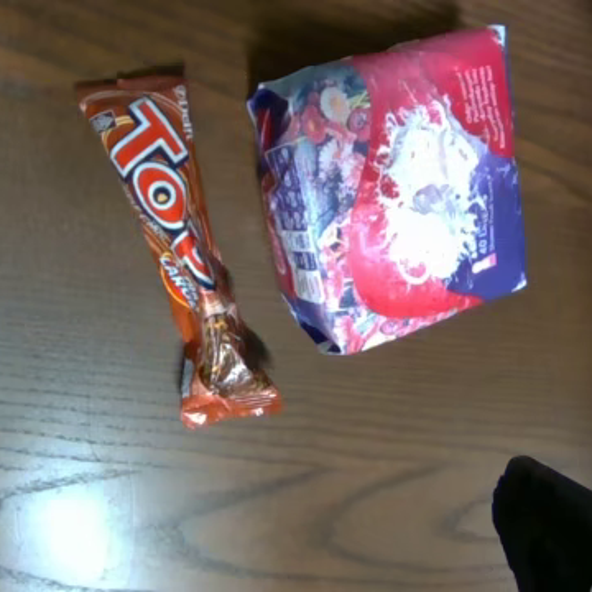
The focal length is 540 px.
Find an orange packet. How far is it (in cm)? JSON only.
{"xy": [134, 107], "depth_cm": 23.4}
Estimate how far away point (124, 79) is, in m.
0.251
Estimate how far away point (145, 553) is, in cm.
29.8
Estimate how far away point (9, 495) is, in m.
0.269
